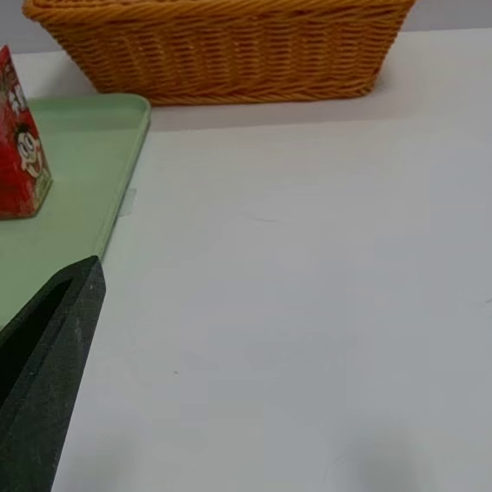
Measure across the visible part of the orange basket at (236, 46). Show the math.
True size ≈ 24.6 cm
Opposite edges: (59, 43), (392, 43)
Size in the image = 392 − 59 = 333 px
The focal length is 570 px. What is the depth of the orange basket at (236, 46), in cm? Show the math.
Distance from the camera = focal length × true size / size in the image = 570 × 24.6 / 333 = 42.1 cm
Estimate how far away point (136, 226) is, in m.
0.333
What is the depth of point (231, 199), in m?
0.350
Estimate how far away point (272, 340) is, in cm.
26.0
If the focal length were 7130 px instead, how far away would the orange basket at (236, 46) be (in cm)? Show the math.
Distance from the camera = focal length × true size / size in the image = 7130 × 24.6 / 333 = 526.7 cm
